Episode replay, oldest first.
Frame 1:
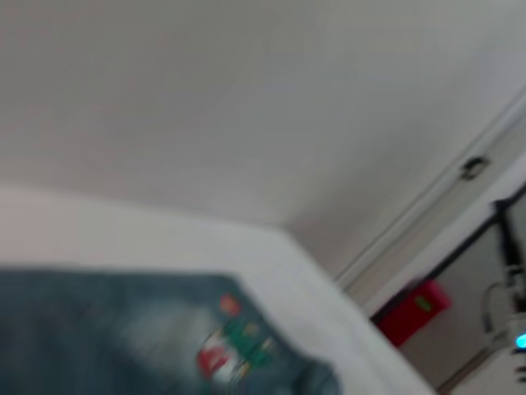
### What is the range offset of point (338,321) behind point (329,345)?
5.0 inches

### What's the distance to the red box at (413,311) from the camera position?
86.8 inches

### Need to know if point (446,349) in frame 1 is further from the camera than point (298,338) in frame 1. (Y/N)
Y

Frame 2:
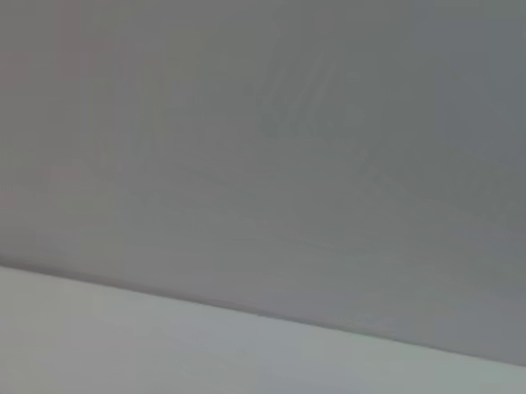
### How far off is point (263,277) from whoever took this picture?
13.8 inches

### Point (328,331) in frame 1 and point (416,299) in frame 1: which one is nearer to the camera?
point (328,331) in frame 1

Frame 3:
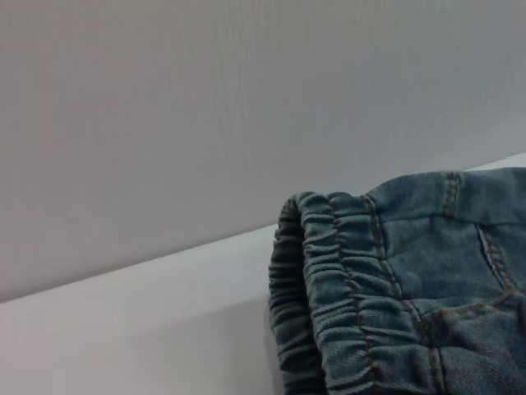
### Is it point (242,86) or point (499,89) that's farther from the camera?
point (499,89)

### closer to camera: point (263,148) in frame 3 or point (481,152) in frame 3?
point (263,148) in frame 3

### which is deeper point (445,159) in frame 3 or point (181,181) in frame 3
point (445,159) in frame 3

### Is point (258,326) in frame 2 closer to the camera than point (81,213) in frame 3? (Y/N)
N

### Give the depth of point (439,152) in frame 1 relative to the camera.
48.2 inches

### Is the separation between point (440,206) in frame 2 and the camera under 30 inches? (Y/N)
Y

